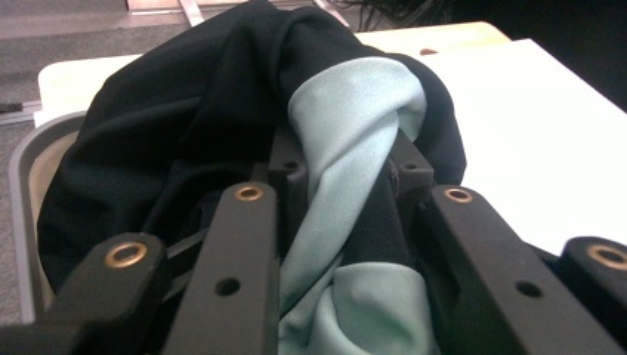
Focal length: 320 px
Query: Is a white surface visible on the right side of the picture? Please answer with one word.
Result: Yes
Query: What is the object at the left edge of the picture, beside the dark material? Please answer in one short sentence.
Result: It is a grey container with a rounded rim, resembling a tray or bin.
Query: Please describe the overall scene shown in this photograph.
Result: The dark fingers of a gripper extend from the bottom of the view towards a bundle of black and mint-green fabric. The fabric lies partly over a grey container on the left, with a pale table and a white surface around and behind it. A grey floor and some dark cables are visible in the background.
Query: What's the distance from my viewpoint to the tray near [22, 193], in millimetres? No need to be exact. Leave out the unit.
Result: 161
